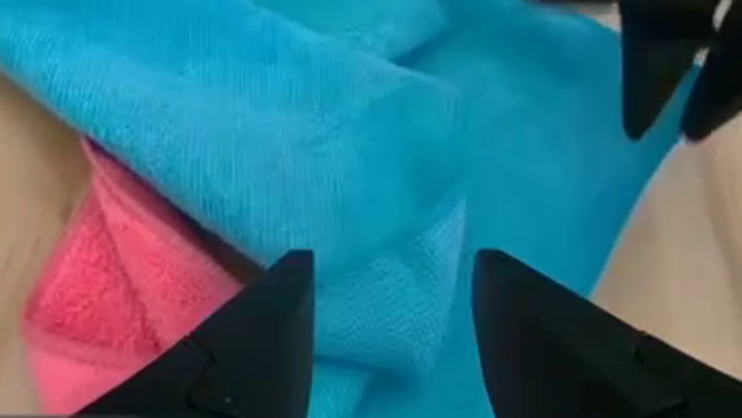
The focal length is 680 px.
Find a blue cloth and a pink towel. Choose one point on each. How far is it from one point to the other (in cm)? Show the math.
Blue cloth: pixel (360, 107), depth: about 24.2 cm
Pink towel: pixel (129, 288), depth: about 21.4 cm
Gap across the image: about 9.5 cm
Depth gap = 24.2 - 21.4 = 2.8 cm
Straight-line distance = sqrt(gap across the image^2 + depth gap^2) = sqrt(9.5^2 + 2.8^2) = 9.9 cm
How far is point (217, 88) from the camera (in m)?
0.24
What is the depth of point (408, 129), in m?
0.24
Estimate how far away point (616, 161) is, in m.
0.28
